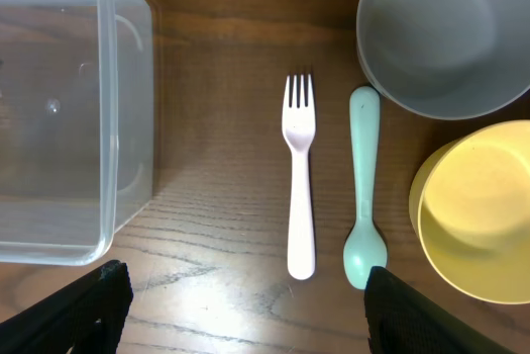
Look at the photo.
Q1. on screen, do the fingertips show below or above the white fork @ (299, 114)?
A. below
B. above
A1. A.

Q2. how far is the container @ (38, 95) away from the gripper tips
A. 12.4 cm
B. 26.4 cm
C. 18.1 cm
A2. B.

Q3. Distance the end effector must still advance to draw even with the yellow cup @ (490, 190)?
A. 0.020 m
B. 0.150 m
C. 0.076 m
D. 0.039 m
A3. B.

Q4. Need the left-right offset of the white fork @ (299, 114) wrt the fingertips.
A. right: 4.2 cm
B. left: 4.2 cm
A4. A.

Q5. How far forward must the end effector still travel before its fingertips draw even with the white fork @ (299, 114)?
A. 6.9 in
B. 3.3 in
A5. A.

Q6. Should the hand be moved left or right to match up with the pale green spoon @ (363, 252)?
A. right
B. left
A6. A.

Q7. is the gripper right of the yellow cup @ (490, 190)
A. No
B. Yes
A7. A.

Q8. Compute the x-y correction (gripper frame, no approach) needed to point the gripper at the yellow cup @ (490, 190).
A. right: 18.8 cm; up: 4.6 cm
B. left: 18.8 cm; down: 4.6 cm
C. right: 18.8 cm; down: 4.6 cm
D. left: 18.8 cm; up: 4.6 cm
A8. C.

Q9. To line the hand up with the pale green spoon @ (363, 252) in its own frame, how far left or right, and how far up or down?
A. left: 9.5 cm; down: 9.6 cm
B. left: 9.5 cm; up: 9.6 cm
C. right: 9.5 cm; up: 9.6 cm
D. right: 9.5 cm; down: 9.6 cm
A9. D.

